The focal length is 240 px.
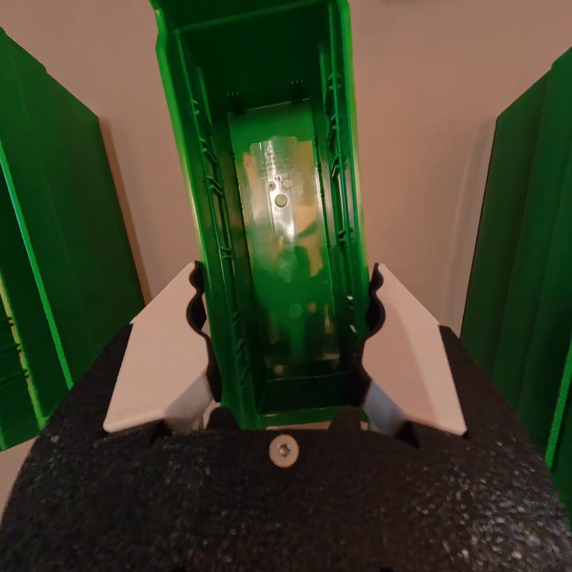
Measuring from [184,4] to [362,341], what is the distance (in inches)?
7.66

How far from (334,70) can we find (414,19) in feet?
0.498

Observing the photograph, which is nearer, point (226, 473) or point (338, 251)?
point (226, 473)

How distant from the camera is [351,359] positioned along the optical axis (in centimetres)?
18.6

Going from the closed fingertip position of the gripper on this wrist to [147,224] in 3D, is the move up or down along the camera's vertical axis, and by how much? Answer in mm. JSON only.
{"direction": "up", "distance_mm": 47}

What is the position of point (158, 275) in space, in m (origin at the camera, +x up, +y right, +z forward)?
(0.011, -0.131, 0.246)

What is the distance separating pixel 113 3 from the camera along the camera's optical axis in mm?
219

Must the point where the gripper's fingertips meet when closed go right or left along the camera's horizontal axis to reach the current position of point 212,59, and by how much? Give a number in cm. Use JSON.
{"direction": "left", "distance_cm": 4.9}

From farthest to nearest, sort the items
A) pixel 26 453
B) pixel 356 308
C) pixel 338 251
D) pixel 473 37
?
pixel 26 453 → pixel 473 37 → pixel 338 251 → pixel 356 308

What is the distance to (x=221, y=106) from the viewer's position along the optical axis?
0.660 ft

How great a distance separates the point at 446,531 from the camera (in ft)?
0.131

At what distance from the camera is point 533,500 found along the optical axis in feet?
0.153

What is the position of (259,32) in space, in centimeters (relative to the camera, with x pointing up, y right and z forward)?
(15.7, -1.7, 14.9)

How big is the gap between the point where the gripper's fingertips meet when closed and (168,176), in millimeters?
169

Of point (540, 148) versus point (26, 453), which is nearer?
point (540, 148)

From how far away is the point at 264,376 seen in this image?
0.227m

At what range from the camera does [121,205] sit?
0.240 meters

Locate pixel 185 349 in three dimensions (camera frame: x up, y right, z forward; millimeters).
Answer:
(-21, -32, 77)

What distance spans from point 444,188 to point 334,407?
0.217 meters

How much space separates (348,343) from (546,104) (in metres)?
0.211

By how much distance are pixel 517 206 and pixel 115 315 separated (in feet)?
1.078

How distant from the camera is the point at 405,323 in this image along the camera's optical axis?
0.088 meters

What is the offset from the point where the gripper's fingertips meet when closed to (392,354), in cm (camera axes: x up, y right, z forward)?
(-3.6, 3.4, -7.6)

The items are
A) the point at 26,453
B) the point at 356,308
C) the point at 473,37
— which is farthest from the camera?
the point at 26,453

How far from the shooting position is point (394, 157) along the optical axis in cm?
22.1

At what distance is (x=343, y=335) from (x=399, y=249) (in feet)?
0.333

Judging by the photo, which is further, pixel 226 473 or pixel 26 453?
pixel 26 453
